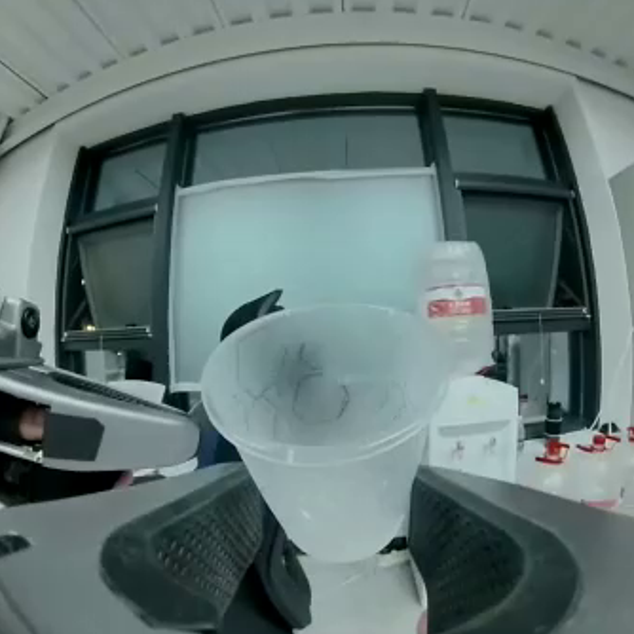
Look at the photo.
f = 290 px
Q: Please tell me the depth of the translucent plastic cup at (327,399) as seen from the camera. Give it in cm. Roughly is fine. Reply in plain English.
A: Along the camera's viewing axis, the translucent plastic cup at (327,399) is 10 cm out.
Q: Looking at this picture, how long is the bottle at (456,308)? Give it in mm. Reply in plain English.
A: The estimate for the length of the bottle at (456,308) is 442 mm.
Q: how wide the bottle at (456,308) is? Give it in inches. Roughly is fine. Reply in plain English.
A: The width of the bottle at (456,308) is 9 in.
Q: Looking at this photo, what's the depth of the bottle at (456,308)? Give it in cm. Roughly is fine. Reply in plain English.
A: Seen from the camera, the bottle at (456,308) lies at a depth of 87 cm.
